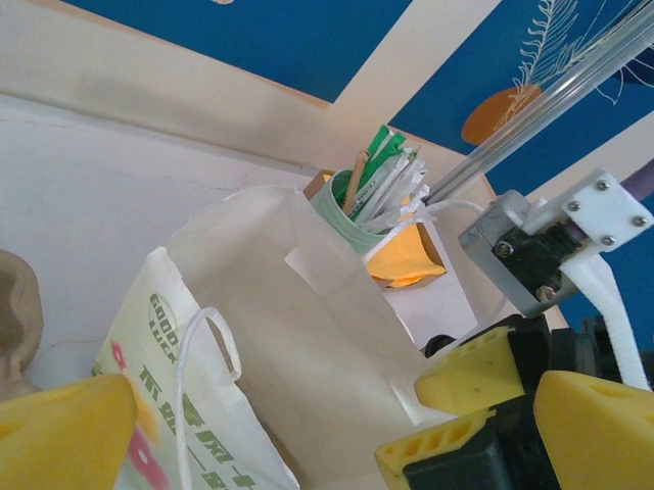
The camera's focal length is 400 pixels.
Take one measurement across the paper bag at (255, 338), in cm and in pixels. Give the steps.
Actual span ≈ 18.8 cm
Edges: (108, 338), (409, 338)
Span in pixels = 409 − 108 = 301 px
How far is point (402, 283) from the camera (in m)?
0.660
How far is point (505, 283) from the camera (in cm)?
14.0
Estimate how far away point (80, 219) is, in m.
0.445
